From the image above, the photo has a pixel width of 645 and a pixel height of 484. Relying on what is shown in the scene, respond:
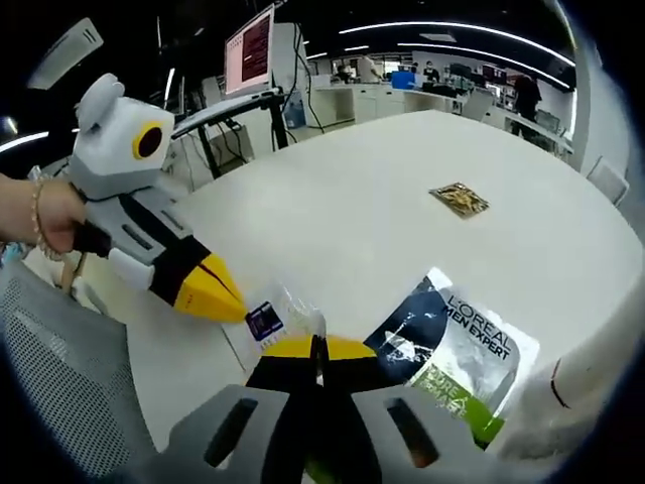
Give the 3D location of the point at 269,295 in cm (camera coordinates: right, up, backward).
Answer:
(-3.9, -4.2, -16.0)

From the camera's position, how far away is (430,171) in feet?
0.92

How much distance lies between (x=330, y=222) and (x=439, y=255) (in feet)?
0.37

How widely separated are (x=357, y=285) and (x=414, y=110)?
2.67m

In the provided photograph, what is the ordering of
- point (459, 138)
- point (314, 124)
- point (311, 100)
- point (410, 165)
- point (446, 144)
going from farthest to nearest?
1. point (314, 124)
2. point (311, 100)
3. point (459, 138)
4. point (446, 144)
5. point (410, 165)

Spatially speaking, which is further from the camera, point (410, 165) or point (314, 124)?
point (314, 124)

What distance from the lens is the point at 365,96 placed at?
218.8 cm

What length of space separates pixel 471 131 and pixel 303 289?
70.9 centimetres

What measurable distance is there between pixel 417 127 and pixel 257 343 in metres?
0.62

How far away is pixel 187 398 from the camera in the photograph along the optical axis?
0.10 metres

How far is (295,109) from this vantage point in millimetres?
3191

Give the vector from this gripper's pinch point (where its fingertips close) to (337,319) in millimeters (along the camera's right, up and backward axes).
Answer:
(0, 3, -11)

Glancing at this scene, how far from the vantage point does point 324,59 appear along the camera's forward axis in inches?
149.07

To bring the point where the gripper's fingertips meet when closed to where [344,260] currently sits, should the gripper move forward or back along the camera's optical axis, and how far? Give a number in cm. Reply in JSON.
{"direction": "forward", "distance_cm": 5.0}

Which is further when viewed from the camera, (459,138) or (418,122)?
(418,122)

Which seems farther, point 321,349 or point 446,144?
point 446,144

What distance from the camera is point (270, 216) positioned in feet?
0.79

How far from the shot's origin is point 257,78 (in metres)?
0.40

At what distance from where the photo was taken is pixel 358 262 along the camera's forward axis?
0.570 feet

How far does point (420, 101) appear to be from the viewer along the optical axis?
1.94 metres

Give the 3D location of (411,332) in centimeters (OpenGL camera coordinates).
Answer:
(5.9, -5.7, -11.9)

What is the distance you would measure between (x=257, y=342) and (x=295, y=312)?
36 mm

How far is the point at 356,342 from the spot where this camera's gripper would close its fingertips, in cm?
3.2

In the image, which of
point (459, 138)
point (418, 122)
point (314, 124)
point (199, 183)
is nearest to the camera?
point (459, 138)

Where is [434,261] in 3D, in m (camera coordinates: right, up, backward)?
(0.097, -0.016, -0.161)

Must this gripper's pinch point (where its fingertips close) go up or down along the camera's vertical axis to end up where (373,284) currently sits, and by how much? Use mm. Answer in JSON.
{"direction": "up", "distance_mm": 23}

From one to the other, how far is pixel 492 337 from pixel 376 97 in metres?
2.75
